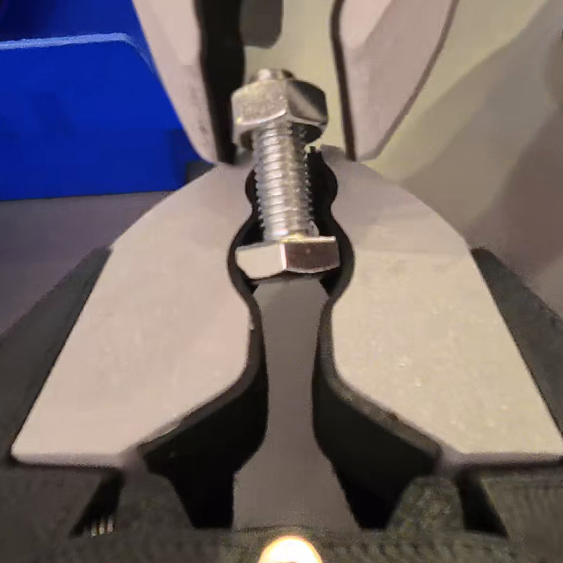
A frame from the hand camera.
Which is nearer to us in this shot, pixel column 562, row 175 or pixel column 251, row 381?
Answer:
pixel column 251, row 381
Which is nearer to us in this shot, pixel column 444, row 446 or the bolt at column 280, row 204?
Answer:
pixel column 444, row 446
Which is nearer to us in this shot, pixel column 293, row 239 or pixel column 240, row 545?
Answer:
pixel column 240, row 545
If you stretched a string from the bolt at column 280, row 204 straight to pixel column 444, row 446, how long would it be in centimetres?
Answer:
approximately 4.4cm
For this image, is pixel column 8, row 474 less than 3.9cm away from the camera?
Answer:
no
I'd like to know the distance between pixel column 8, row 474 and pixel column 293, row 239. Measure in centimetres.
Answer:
approximately 4.8cm
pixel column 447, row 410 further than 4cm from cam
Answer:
yes
